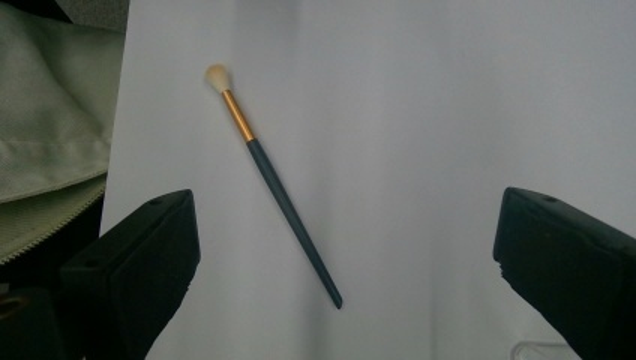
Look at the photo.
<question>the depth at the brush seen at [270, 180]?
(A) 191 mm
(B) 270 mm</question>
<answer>A</answer>
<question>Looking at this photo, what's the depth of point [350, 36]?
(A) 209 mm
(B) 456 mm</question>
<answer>A</answer>
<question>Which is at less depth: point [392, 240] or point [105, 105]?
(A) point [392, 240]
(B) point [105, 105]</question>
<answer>A</answer>
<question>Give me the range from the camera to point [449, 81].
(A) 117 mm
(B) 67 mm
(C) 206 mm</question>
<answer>C</answer>
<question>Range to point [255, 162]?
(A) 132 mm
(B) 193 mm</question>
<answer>B</answer>
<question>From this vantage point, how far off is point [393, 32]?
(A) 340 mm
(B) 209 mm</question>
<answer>B</answer>
